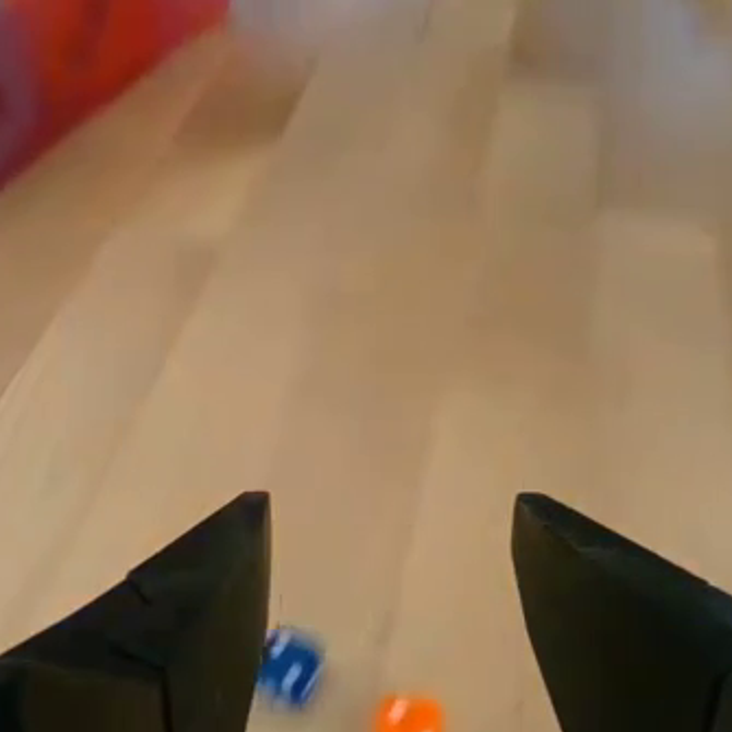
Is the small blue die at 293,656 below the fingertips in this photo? Yes.
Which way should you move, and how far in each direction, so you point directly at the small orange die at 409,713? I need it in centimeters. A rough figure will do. You'd go 1 centimeter to the right and 9 centimeters down.
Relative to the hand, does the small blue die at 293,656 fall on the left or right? Left.
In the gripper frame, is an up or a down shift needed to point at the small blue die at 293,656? For pointing at the small blue die at 293,656, the required vertical shift in gripper coordinates is down.
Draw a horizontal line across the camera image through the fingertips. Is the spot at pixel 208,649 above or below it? In the camera image, the spot at pixel 208,649 is below the fingertips.
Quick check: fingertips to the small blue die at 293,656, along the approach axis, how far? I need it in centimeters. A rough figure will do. 6 centimeters.
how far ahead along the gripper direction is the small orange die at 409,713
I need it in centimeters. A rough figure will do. Something like 5 centimeters.
